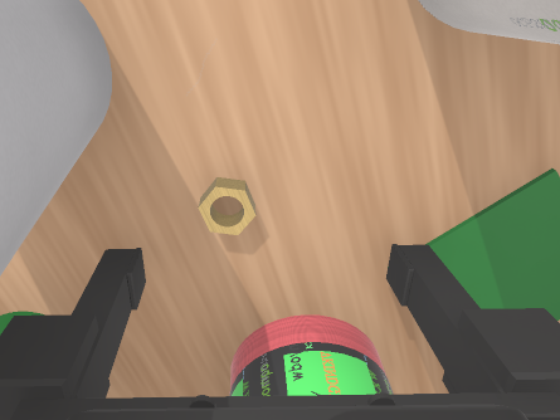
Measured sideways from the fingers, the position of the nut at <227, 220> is 0.013 metres left.
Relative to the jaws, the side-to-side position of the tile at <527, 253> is 0.090 metres right.
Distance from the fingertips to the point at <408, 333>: 0.068 metres.
